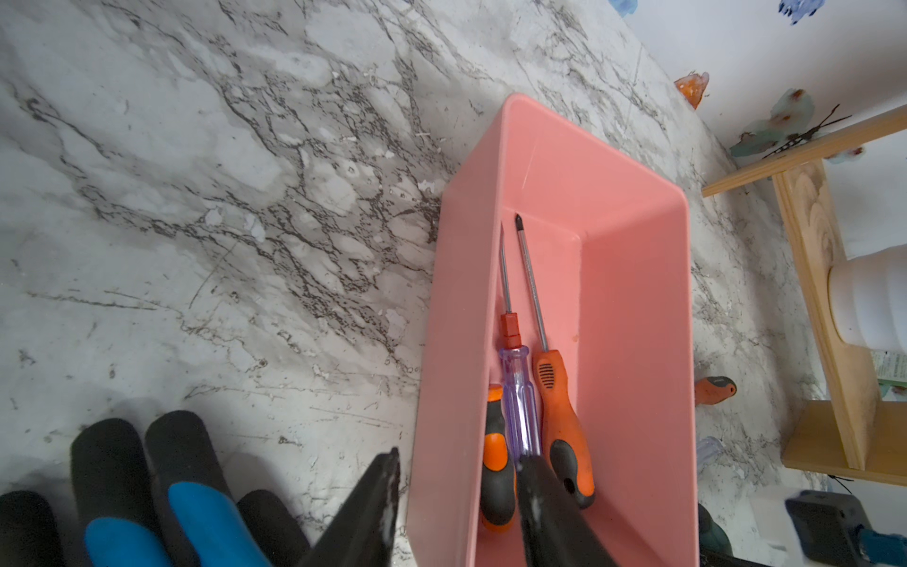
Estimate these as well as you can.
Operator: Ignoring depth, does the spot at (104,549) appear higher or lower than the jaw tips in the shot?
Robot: lower
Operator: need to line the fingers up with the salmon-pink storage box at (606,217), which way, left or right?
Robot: right
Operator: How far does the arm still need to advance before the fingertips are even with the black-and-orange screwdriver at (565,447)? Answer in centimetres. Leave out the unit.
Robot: 8.0
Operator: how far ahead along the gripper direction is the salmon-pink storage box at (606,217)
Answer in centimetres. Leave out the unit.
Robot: 17.0
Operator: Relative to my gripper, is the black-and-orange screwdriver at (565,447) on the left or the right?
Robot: right
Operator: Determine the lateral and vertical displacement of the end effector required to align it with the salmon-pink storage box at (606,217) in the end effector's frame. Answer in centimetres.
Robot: right 11.0 / up 2.6
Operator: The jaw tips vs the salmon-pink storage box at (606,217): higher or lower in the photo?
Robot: lower
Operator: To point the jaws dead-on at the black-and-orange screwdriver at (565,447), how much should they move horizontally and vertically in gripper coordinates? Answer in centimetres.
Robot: right 7.0 / down 9.2
